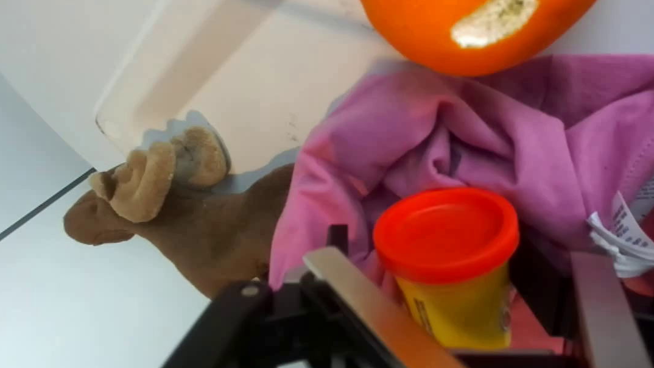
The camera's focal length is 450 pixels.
Query: Depth of the brown plush animal at pixel <220, 234> from the viewer?
Result: 24.3cm
Query: Identify the one closer to the camera: the crumpled pink cloth at pixel <506, 125> or the small yellow tub at pixel <457, 313>.
Result: The small yellow tub
Query: Determine whether the red lid at pixel <445, 234> is located at a distance greater than 7.1cm from the camera.
Result: Yes
Query: Quick one: the point at <480, 88> or the point at <257, 91>, which is farther out from the camera?
Result: The point at <257, 91>
Query: If you stretched a string from the red lid at pixel <445, 234> straight to the crumpled pink cloth at pixel <506, 125>, how long would it be?
Result: 5.0cm
Query: From the camera, how far is the point at <122, 123>?
Result: 29.5cm
Query: What distance is there between the brown plush animal at pixel <220, 234> and the point at <122, 123>?
Result: 11.2cm
Query: Say the depth of the point at <469, 206>.
Result: 15.3cm
